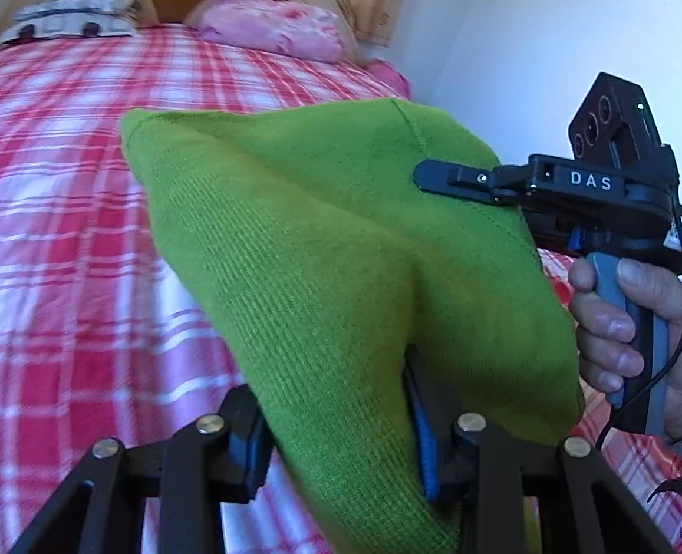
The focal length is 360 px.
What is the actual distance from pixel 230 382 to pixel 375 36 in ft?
6.310

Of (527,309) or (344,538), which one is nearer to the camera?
(344,538)

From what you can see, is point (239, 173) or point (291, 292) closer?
point (291, 292)

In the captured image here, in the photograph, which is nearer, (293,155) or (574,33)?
(293,155)

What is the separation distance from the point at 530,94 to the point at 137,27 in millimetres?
1801

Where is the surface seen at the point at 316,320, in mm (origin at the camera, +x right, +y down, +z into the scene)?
(-7, 11, 94)

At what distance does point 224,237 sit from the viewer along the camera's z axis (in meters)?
0.110

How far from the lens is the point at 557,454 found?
6.7 cm

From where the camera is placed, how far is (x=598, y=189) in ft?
0.394

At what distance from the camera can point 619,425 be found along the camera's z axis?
0.474 feet

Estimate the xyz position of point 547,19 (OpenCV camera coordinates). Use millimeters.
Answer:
(1030, -1254, 1208)

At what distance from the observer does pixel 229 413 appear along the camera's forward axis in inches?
3.30

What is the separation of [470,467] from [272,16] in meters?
1.448

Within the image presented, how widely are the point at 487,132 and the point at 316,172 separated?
1885mm

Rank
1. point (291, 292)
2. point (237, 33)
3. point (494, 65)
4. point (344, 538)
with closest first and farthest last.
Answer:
point (344, 538) → point (291, 292) → point (237, 33) → point (494, 65)

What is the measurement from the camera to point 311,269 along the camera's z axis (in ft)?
0.340

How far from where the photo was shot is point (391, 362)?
0.318 ft

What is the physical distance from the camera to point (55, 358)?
16.9 cm

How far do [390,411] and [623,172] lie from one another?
0.463ft

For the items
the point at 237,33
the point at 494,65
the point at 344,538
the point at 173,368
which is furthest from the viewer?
the point at 494,65

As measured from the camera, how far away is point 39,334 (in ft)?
0.568

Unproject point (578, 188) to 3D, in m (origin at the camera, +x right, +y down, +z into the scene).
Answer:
(0.100, -0.036, 0.124)

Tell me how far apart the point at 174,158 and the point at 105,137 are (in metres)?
0.349
